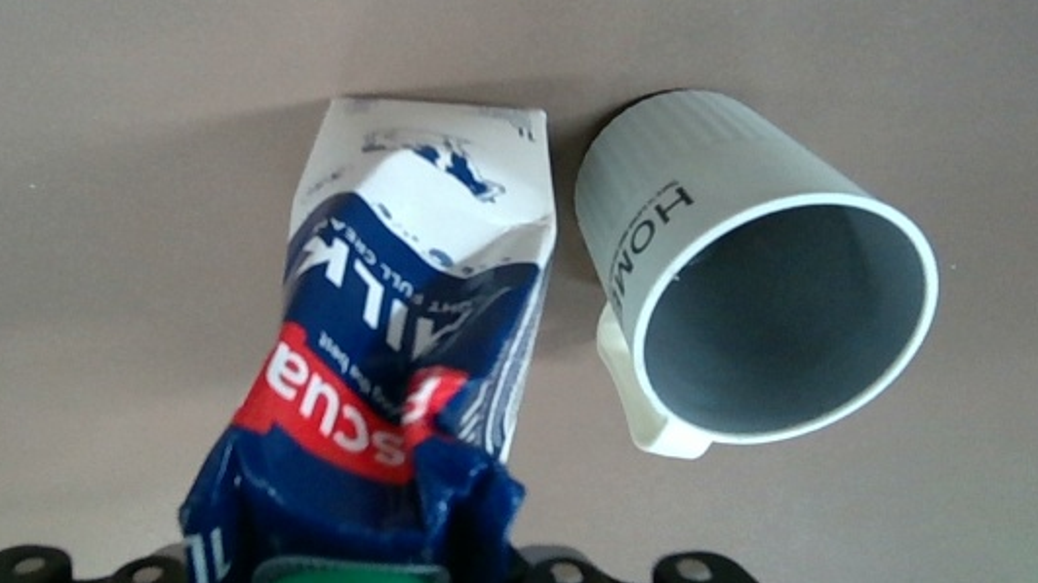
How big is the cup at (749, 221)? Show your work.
True size ~ 11.0 cm
Edge pixels: (723, 96), (794, 436)
Size in the image = sqrt((794 - 723)**2 + (436 - 96)**2) = 347 px
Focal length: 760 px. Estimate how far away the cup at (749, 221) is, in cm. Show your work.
Depth = focal length * true size / size in the image = 760 * 11.0 / 347 = 24.1 cm
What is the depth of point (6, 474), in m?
0.348
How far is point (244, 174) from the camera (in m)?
0.278
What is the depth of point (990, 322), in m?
0.323
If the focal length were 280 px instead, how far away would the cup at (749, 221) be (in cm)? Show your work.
Depth = focal length * true size / size in the image = 280 * 11.0 / 347 = 8.9 cm
